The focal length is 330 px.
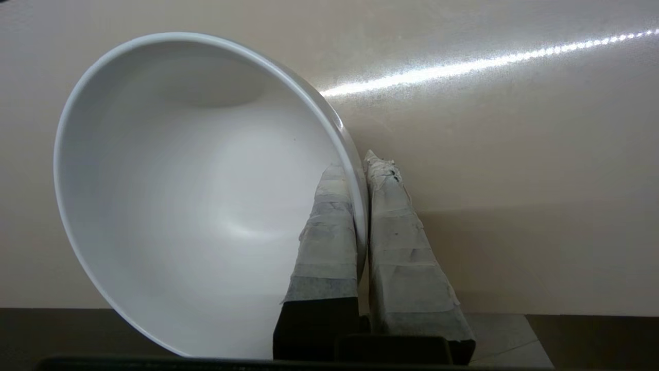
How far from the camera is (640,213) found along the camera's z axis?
0.172 meters

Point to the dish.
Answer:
[195,205]

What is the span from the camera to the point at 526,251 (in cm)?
18.8

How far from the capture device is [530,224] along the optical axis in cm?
18.5

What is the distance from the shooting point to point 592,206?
17.6 cm
